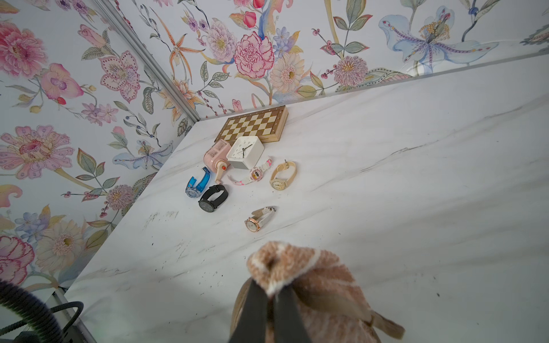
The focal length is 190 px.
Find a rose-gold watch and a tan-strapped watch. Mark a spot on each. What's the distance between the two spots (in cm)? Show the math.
Rose-gold watch: pixel (262, 216), depth ≈ 41.6 cm
Tan-strapped watch: pixel (279, 183), depth ≈ 43.4 cm
Difference in the image plane ≈ 7.4 cm
Depth difference = 43.4 - 41.6 = 1.8 cm
Straight-line distance = √(difference in the image plane² + depth difference²) = √(7.4² + 1.8²) = 7.6 cm
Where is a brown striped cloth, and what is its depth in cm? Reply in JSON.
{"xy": [306, 268], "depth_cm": 8.0}
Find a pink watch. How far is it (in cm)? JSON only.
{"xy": [256, 173], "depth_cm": 48.2}
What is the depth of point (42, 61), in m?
0.573
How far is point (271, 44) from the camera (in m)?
0.588
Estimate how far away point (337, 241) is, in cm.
31.7
